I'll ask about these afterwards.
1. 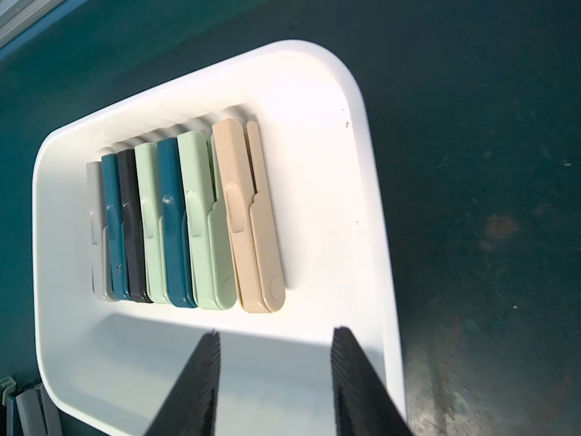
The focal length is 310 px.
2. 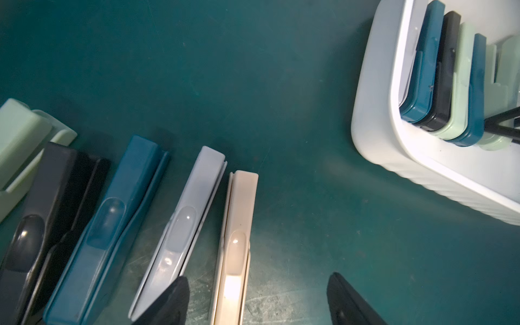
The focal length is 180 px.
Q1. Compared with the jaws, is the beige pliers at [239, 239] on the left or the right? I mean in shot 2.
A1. Looks like left.

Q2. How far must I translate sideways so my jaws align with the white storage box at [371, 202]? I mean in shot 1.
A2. Just about 5.0 cm to the right.

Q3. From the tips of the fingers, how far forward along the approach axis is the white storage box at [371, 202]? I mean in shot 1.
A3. Looks like 7.5 cm.

